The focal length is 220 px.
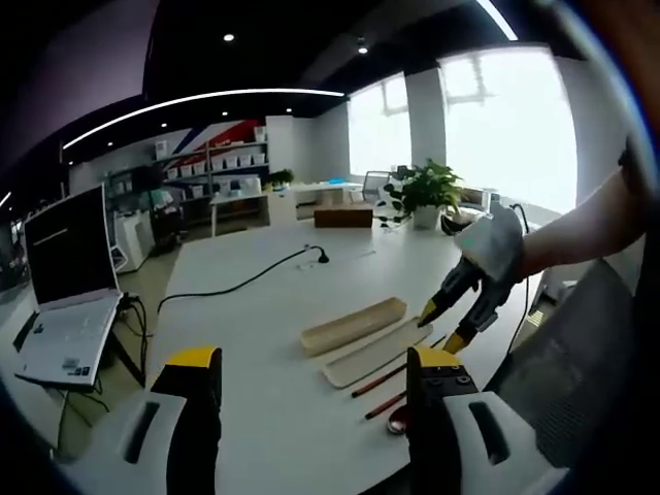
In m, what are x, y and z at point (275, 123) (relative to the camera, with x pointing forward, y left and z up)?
(5.013, 1.215, 3.365)

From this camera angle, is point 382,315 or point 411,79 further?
point 411,79

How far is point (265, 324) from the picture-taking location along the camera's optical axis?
0.45 meters

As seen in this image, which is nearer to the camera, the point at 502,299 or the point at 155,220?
the point at 502,299

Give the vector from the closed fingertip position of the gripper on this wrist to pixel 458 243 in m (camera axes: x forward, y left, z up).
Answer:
(0.087, -0.157, 0.057)

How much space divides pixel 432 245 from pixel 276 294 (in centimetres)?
64.6

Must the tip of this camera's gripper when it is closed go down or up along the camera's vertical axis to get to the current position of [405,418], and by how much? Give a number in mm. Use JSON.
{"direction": "down", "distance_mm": 175}

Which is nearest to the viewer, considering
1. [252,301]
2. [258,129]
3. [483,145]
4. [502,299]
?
[502,299]

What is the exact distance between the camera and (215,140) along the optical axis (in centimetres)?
469.6

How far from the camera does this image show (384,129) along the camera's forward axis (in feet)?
10.98

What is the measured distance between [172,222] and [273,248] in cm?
386.2

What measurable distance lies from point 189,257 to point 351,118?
4.49 metres

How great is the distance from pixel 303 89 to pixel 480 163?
3.65 metres

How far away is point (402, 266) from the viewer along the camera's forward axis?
26.45 inches

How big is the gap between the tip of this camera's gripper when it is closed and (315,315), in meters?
0.36

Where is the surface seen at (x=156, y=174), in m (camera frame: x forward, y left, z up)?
(3.060, 3.115, 1.418)

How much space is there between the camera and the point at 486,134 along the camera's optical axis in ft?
5.63

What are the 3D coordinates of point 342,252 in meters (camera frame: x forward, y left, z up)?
(0.806, -0.078, -0.008)

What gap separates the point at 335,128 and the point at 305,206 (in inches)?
81.10

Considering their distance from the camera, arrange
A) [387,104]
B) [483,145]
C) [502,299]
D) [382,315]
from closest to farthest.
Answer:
[502,299]
[382,315]
[483,145]
[387,104]

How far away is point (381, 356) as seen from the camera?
0.35 metres

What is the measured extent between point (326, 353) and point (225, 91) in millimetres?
4500

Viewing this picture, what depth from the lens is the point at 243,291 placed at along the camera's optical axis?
577 millimetres

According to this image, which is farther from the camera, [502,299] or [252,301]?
[252,301]

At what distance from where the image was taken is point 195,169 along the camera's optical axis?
14.823 feet

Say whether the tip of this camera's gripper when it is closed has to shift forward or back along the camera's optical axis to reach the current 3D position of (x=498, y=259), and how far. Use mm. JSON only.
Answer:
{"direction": "forward", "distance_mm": 46}

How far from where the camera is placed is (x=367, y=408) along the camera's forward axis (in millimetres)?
251
